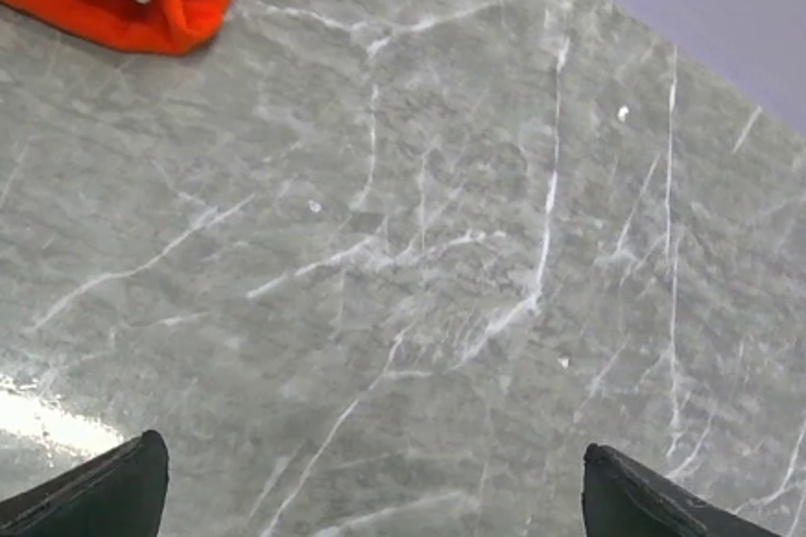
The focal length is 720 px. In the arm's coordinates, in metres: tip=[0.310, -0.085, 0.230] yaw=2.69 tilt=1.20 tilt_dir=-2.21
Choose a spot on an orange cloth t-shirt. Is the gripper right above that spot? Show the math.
Orange cloth t-shirt: at (155, 8)
Going straight down, the gripper lands at: (187, 519)
Error right in the image ≈ -0.044 m
Error up in the image ≈ 0.245 m
Image right, in the arm's axes = (cos(yaw), sin(yaw)) = (cos(2.69), sin(2.69)) = (-0.900, 0.436)
Image up, in the arm's axes = (-sin(yaw), cos(yaw)) = (-0.436, -0.900)
Move = error right × image right + error up × image up = -0.044 × (-0.900, 0.436) + 0.245 × (-0.436, -0.900) = (-0.067, -0.240) m
Target = tip + move = (0.310, -0.085) + (-0.067, -0.240) = (0.243, -0.325) m
Distance to move = √((-0.067)² + (-0.240)²) = 0.249 m
Lined up (within 0.02 m)? 0.249 ≥ 0.02, so no
